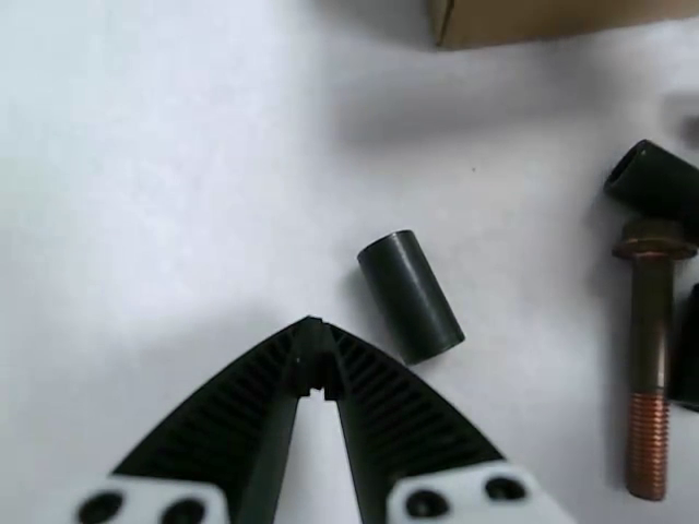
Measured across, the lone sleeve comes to 0.7 in.
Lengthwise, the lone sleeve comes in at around 1.4 in.
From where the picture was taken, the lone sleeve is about 5.3 in away.
